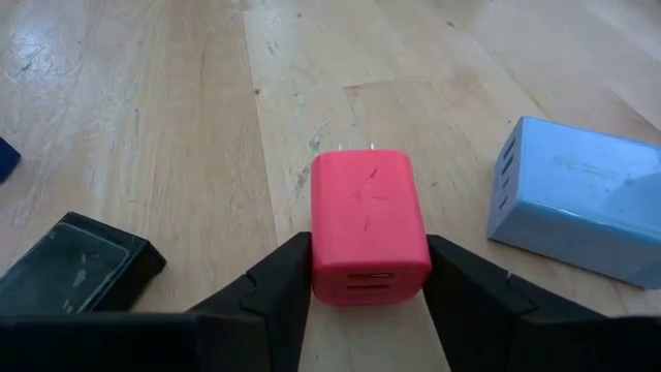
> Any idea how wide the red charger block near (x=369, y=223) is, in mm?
29 millimetres
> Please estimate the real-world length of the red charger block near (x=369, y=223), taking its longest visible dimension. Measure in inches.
1.8 inches
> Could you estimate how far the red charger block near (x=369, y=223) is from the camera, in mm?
88 millimetres
